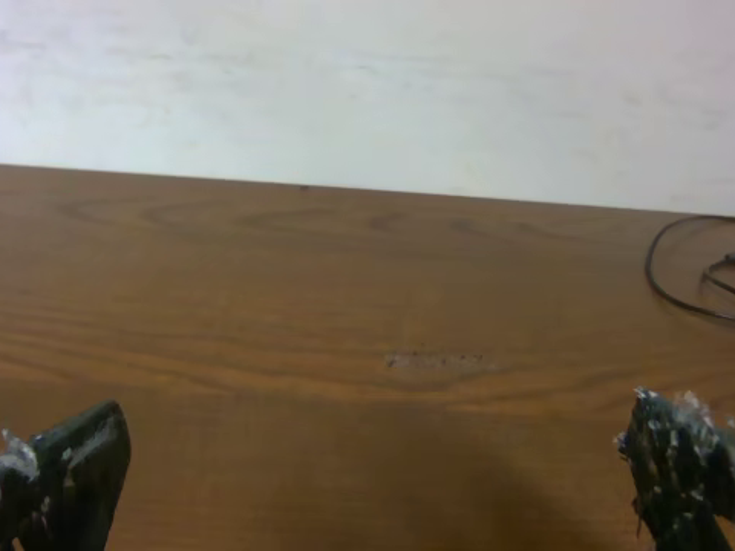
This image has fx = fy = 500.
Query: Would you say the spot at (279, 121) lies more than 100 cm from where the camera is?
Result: No.
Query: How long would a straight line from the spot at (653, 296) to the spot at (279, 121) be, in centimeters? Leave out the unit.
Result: 43
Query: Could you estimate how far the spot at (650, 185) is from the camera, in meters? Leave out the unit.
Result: 0.61
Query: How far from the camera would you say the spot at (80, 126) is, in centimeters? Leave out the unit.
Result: 58
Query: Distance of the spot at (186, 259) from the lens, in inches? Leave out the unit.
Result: 18
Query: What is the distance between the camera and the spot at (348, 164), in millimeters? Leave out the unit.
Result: 600
